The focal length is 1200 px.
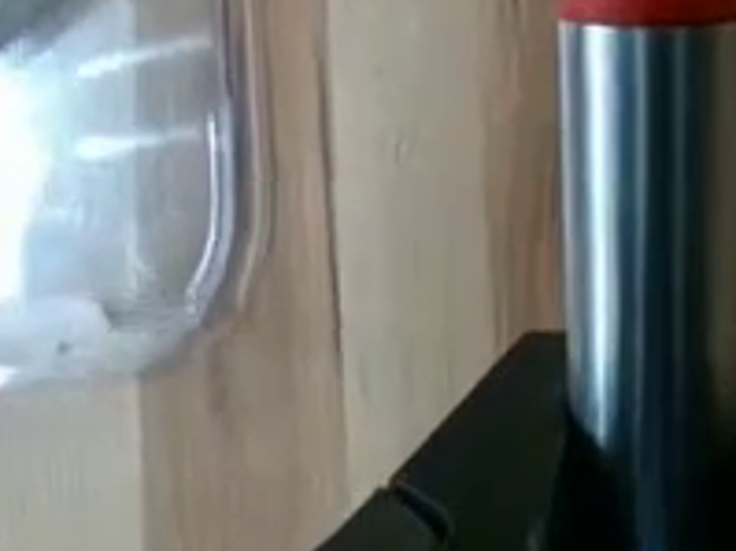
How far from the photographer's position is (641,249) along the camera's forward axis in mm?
78

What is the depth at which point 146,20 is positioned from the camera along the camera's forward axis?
224 mm

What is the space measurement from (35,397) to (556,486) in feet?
0.567

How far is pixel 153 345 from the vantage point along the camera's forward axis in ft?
0.711

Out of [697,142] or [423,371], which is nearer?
[697,142]

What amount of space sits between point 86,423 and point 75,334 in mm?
16

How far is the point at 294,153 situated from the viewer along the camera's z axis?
0.200m

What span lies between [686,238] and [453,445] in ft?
0.072

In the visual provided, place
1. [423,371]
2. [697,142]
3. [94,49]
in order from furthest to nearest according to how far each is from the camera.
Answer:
1. [94,49]
2. [423,371]
3. [697,142]

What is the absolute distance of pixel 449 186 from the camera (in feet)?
0.596

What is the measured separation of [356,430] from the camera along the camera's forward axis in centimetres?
18.9

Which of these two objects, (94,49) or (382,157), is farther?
(94,49)

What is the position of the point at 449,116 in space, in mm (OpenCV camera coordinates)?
(13, -24, 182)

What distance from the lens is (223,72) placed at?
0.694 feet

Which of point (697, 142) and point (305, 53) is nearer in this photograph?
point (697, 142)

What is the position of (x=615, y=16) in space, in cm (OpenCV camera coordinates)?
(1.6, -1.7, 7.5)

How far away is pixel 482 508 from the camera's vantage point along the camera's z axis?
7.4cm

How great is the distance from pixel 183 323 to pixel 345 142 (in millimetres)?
45

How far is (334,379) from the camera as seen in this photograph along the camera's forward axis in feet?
0.632

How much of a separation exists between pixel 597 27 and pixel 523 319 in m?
0.099

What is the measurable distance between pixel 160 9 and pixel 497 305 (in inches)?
3.55

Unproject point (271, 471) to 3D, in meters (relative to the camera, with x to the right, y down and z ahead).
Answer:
(-0.015, 0.031, 0.199)

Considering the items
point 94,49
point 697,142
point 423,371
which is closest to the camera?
point 697,142
